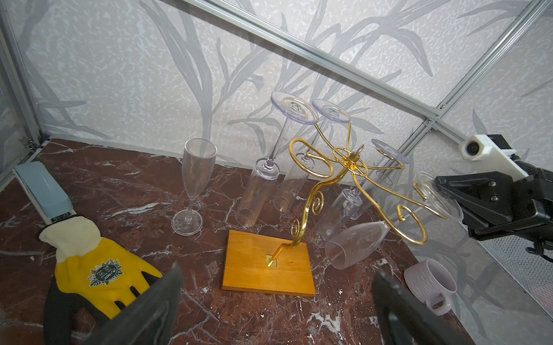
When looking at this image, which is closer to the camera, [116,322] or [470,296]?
[116,322]

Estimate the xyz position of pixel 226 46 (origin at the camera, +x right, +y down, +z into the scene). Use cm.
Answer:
(-12.0, -28.8, 47.3)

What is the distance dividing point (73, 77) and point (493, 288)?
1.245m

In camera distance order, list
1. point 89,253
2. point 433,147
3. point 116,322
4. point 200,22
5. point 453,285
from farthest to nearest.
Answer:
point 433,147 → point 453,285 → point 200,22 → point 89,253 → point 116,322

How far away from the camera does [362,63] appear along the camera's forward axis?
1.912 feet

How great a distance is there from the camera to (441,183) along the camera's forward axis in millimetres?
262

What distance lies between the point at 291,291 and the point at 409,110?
74.0 centimetres

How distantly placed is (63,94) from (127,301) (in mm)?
476

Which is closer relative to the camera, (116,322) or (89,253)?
(116,322)

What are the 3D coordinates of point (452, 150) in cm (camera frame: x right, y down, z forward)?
(65.6, -7.5, 71.8)

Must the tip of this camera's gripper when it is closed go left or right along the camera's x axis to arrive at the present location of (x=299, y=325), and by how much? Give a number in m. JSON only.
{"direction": "right", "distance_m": 0.050}

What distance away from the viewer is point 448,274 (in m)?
0.579

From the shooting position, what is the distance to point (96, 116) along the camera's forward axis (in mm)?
504

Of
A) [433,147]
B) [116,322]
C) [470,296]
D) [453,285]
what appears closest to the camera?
[116,322]

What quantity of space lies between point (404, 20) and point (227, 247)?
28.51 inches

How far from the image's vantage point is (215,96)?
0.545m

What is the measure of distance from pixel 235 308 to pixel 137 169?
0.404 m

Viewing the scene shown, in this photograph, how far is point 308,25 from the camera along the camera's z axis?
0.487 metres

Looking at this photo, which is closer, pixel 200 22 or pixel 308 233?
pixel 200 22

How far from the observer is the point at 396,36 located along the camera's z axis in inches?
21.79

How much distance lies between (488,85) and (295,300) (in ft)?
2.918

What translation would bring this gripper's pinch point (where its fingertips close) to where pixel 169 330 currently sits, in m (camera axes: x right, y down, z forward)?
(-0.048, 0.017, -0.008)

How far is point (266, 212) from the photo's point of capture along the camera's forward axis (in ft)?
1.898

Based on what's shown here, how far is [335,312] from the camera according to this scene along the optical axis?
17.71 inches

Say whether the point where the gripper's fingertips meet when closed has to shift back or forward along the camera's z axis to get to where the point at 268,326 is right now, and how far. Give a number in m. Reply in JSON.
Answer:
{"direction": "forward", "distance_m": 0.282}

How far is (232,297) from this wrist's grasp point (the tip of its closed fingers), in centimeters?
35.8

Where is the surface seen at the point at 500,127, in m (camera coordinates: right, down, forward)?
(0.716, -0.132, 0.615)
